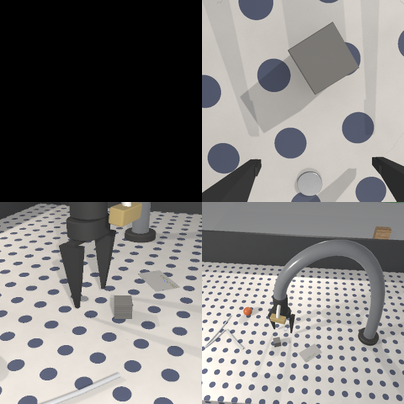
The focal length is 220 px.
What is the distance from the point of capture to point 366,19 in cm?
14.7

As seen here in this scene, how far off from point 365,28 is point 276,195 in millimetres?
136

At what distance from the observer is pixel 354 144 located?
158mm

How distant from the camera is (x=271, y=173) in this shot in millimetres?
160

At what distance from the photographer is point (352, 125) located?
15.6 centimetres

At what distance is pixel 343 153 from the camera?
0.16 metres

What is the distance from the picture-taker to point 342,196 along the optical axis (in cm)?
16.2

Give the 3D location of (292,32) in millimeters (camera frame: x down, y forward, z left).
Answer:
(-46, 148, 7)

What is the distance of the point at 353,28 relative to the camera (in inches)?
5.82

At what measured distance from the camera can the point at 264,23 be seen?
0.15 m

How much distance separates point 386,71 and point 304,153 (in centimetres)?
8.2

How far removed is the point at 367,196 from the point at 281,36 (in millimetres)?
132

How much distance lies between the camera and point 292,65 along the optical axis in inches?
5.92

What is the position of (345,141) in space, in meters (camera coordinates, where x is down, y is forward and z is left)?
(0.029, 0.157, -0.031)

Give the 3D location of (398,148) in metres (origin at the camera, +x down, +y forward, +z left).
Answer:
(0.035, 0.158, -0.069)

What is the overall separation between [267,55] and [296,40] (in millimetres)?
22

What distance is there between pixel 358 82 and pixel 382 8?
0.05 m
